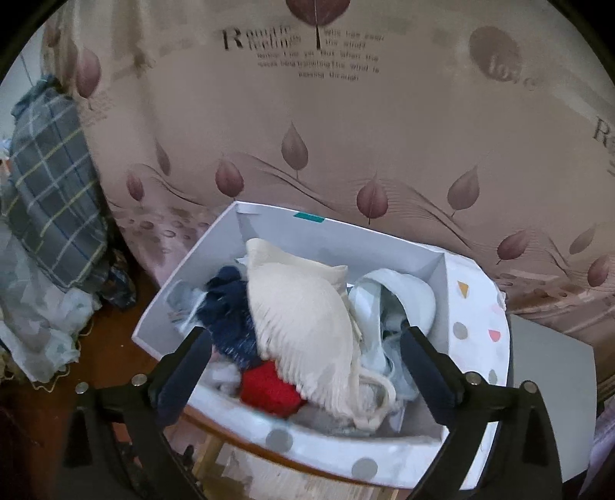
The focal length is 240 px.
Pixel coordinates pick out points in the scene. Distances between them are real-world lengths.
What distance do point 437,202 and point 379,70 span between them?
0.754 feet

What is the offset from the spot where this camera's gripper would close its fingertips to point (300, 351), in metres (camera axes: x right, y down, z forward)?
(-0.006, 0.031, 0.041)

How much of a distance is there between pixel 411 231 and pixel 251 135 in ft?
1.117

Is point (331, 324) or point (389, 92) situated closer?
point (331, 324)

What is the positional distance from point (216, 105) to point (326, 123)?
19.1 centimetres

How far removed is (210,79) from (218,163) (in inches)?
6.86

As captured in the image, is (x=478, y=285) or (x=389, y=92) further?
(x=478, y=285)

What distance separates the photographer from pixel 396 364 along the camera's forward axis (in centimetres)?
19.9

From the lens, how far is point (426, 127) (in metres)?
0.260

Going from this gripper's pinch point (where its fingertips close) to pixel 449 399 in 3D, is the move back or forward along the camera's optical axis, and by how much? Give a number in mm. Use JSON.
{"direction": "back", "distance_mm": 68}

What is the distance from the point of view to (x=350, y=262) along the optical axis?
0.325m

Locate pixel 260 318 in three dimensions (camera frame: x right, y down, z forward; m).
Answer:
(-0.035, 0.042, 0.169)

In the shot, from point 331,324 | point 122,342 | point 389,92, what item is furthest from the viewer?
point 122,342

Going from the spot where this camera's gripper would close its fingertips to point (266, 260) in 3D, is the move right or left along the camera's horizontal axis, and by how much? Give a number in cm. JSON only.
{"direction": "left", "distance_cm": 3.6}

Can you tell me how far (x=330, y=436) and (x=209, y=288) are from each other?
0.210 metres

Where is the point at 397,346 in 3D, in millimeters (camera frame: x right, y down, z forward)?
(85, 79, 201)

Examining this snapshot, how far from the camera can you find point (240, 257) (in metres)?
0.365

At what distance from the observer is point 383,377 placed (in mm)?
196

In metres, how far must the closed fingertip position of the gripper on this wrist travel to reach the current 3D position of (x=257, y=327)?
0.055

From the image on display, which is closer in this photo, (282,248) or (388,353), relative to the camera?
(388,353)

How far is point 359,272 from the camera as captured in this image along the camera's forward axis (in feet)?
1.092

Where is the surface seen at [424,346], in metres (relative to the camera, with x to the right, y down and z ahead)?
(0.050, 0.036, 0.087)

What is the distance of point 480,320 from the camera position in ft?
1.029

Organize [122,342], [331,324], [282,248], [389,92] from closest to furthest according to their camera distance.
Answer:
[331,324] < [389,92] < [282,248] < [122,342]

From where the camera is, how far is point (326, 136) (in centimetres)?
33.3

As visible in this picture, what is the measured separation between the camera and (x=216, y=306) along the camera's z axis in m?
0.198

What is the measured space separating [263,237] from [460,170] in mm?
316
